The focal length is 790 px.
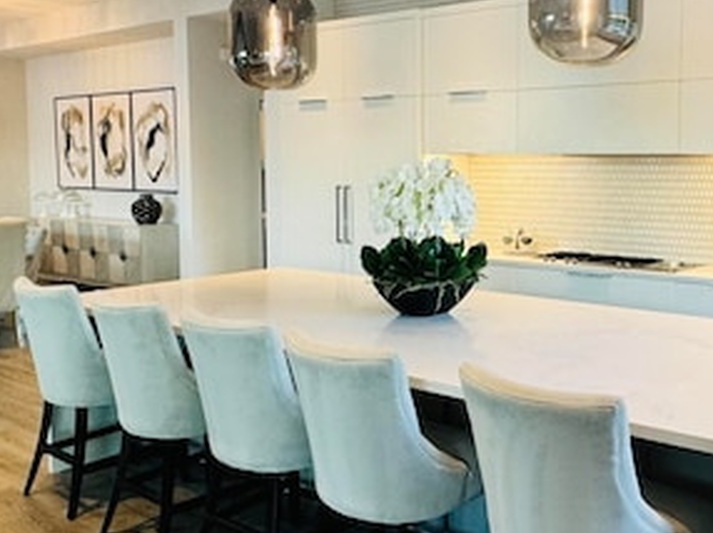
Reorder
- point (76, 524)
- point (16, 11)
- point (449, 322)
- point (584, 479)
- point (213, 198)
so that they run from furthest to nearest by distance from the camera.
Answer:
point (16, 11), point (213, 198), point (76, 524), point (449, 322), point (584, 479)

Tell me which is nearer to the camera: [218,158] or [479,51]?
[479,51]

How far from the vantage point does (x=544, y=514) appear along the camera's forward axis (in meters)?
1.77

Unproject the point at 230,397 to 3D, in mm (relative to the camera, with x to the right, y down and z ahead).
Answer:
(-378, 410, 2654)

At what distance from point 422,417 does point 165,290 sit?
1540 mm

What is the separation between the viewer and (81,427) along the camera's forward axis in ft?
11.8

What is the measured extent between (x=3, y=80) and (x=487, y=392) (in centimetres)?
1057

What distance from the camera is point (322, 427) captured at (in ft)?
7.56

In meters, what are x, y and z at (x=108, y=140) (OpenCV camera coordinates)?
(-2.79, -1.49, 9.77)

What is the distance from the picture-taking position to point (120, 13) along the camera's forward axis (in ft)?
25.7

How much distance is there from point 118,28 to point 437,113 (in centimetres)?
400

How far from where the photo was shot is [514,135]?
4.89 metres

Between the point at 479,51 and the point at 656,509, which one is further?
the point at 479,51

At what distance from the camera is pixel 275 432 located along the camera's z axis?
2.62m

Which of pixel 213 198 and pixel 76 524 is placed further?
pixel 213 198

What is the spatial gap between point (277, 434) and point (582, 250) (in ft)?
10.1

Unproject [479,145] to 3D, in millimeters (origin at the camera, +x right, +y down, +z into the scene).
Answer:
(821, -796, 5088)

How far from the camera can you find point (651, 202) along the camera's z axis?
4.69 metres

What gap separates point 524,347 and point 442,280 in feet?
1.96

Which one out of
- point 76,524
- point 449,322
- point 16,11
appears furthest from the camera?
point 16,11

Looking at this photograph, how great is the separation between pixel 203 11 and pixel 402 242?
4.45 metres

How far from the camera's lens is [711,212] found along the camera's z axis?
4408 mm

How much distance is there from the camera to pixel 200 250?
7.22m
